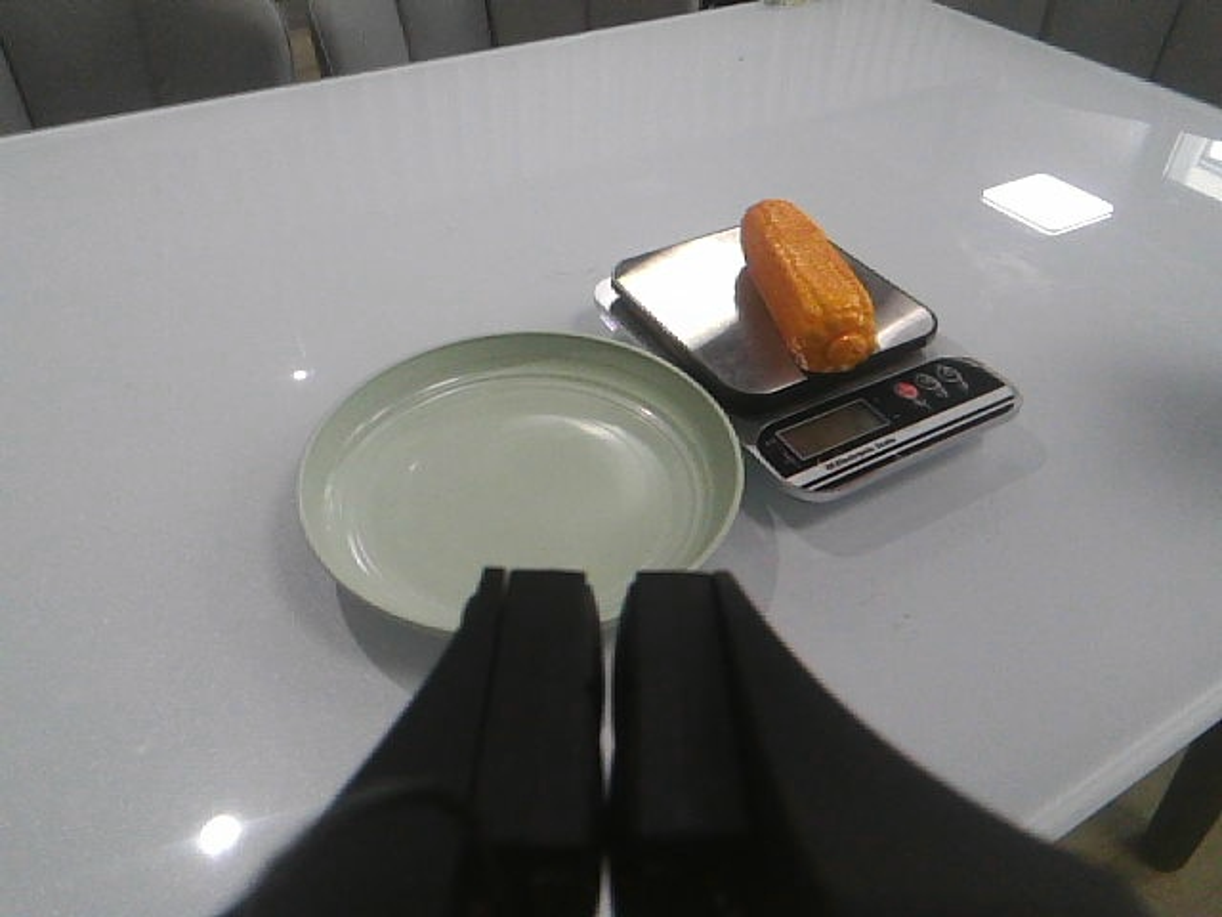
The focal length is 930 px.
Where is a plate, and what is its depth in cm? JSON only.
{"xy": [527, 449], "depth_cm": 46.0}
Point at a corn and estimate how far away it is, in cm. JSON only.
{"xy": [821, 306], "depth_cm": 43.8}
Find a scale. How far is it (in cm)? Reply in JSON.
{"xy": [825, 430], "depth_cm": 44.7}
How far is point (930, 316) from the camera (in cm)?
49.9
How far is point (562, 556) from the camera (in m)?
0.41
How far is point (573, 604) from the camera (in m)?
0.10
